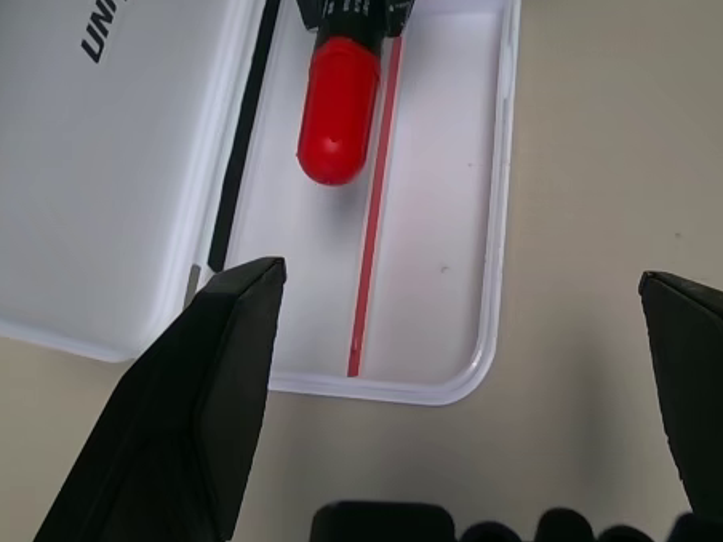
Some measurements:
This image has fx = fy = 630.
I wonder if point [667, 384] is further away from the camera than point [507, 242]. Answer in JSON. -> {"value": false}
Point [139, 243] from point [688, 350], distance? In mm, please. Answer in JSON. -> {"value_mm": 137}
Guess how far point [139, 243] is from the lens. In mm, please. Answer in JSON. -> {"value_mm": 175}
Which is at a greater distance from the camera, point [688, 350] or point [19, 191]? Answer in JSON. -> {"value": "point [19, 191]"}
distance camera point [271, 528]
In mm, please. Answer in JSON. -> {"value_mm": 172}
